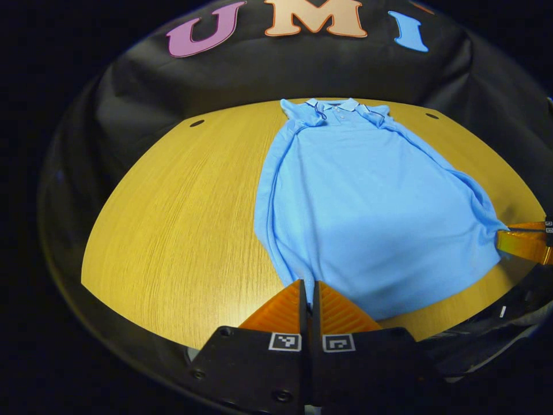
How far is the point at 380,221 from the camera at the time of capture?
17.3 centimetres

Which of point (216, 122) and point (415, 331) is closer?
point (415, 331)

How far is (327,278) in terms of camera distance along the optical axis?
146 millimetres

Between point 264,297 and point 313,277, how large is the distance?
4.9 cm

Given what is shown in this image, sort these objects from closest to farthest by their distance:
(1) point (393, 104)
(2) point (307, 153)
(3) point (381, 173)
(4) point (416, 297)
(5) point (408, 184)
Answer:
(4) point (416, 297) < (5) point (408, 184) < (3) point (381, 173) < (2) point (307, 153) < (1) point (393, 104)

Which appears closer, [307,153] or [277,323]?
[277,323]

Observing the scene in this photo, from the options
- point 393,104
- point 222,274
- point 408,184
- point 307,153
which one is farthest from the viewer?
point 393,104

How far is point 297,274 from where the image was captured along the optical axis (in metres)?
0.15

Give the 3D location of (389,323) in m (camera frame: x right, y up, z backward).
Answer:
(0.088, -0.112, -0.103)

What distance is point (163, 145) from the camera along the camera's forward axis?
1.506 feet

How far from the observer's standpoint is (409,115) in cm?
39.4

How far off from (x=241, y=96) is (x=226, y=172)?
0.49 m

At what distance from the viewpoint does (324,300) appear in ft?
0.35

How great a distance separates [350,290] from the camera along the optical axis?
133 millimetres

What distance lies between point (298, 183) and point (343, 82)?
56.7cm

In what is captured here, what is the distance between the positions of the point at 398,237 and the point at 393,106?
60.5cm

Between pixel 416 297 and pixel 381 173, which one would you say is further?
pixel 381 173

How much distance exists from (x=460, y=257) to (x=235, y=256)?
0.24 m

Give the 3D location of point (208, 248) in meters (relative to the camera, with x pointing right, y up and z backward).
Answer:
(-0.078, -0.050, -0.191)

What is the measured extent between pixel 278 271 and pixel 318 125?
0.34 m

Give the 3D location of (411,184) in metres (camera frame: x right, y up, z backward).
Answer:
(0.183, 0.039, -0.202)

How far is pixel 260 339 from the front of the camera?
6.3 cm

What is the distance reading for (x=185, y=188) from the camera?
276 mm
